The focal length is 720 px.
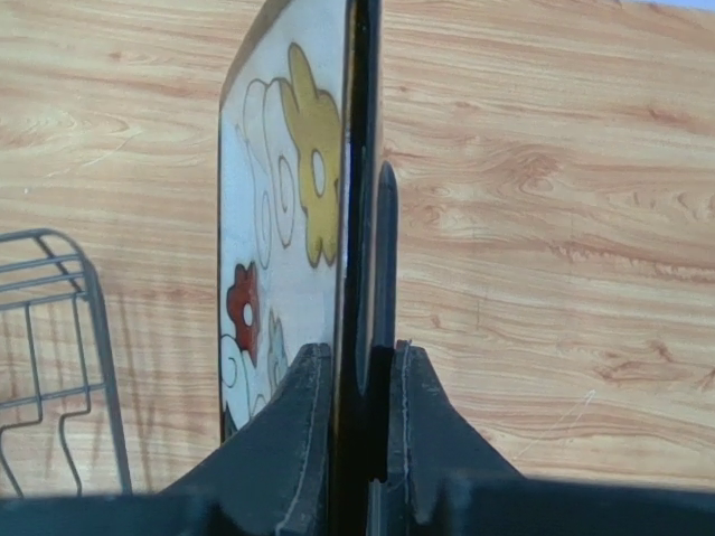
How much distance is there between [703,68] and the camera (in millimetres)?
542

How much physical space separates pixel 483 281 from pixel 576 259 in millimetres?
70

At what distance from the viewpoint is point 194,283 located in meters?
0.49

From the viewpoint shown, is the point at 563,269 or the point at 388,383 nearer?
the point at 388,383

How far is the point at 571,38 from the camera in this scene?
0.54 m

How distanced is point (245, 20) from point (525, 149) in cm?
22.3

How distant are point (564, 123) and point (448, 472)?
486mm

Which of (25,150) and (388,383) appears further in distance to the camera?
(25,150)

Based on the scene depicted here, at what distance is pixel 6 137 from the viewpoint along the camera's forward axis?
0.50 meters

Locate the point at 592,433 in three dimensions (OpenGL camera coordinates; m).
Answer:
(0.162, -0.114, -0.493)

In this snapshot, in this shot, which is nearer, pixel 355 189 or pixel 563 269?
pixel 355 189

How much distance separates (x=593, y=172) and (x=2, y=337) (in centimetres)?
42.5

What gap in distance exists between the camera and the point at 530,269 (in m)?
0.51

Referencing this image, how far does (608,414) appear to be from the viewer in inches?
19.53

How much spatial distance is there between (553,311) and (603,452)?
102mm

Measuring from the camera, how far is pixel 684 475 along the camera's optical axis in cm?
49.3

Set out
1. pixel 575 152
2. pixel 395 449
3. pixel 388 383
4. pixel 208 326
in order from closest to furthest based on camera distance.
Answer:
pixel 395 449
pixel 388 383
pixel 208 326
pixel 575 152

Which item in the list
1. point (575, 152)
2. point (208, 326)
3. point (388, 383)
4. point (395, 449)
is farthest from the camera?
point (575, 152)

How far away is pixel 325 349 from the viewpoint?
126 millimetres

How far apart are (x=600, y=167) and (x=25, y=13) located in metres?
0.43

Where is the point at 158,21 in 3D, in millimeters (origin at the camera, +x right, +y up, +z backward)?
(-143, 177, -519)

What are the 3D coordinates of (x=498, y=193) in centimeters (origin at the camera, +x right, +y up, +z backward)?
(10.1, 5.3, -51.6)

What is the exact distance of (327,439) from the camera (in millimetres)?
95
